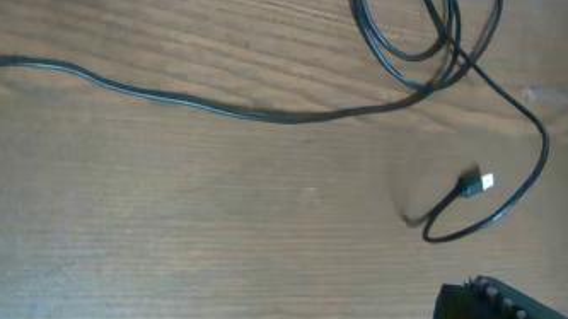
[request] I'd like the distance from the camera to the surface at [21, 215]. I need it in m.
[reply] 0.310 metres
[request] What's the z-distance of the surface at [33, 43] from the camera? I need it in m.
[reply] 0.323 metres
[request] Say the depth of the surface at [382, 173]. I need it in m.
[reply] 0.468 metres
[request] Depth estimate for the surface at [295, 74], please. I need it in m.
[reply] 0.432 metres
[request] Depth estimate for the surface at [127, 231], please. I need it in m.
[reply] 0.346 metres
[request] If I'm looking through this camera, how far away is the surface at [428, 166]? I need it in m.
[reply] 0.498 metres
[request] Depth estimate for the surface at [401, 263], please. I need it in m.
[reply] 0.467 metres
